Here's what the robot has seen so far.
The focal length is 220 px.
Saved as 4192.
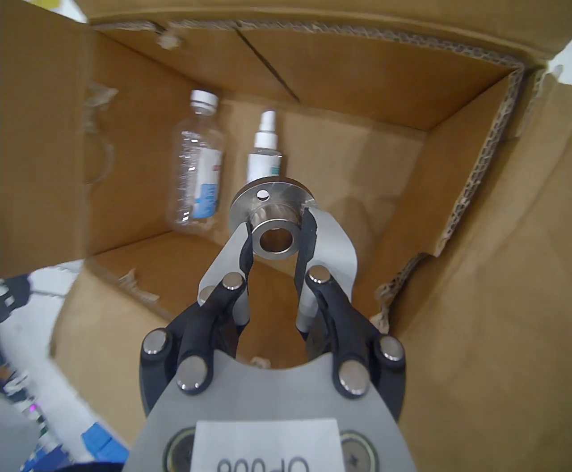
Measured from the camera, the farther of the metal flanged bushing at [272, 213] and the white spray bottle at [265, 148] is the white spray bottle.
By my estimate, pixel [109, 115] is 20 centimetres from the camera.
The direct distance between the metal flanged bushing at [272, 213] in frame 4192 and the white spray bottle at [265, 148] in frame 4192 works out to 15 centimetres.
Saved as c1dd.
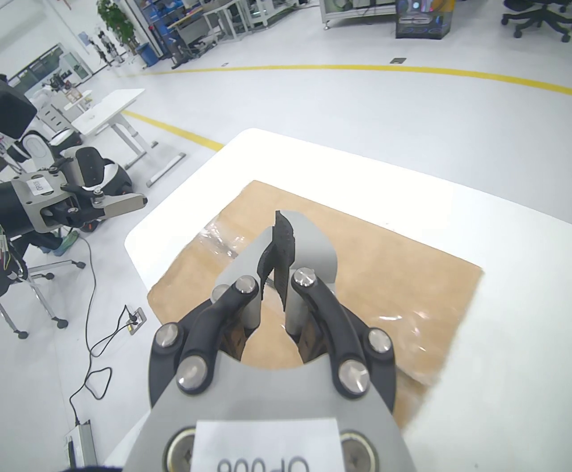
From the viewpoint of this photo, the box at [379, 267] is 21 centimetres away.
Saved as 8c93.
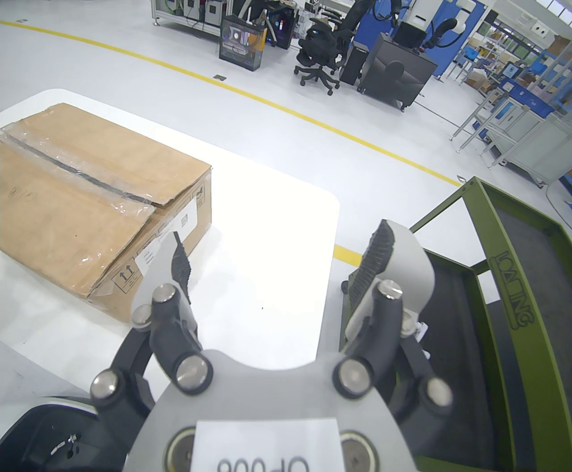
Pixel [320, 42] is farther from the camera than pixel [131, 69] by 48 centimetres.
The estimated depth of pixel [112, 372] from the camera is 7 centimetres.
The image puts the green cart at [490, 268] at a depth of 44 centimetres.
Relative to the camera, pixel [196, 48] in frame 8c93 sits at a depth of 248 centimetres.
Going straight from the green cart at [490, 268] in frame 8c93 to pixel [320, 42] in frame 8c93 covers 298 centimetres.
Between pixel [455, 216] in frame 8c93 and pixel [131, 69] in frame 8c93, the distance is 328 centimetres.
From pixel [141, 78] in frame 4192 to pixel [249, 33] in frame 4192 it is 16 centimetres.
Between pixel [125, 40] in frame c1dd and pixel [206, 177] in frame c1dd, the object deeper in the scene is pixel [125, 40] in frame c1dd.
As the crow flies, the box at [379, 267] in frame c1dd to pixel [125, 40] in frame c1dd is 669 centimetres.
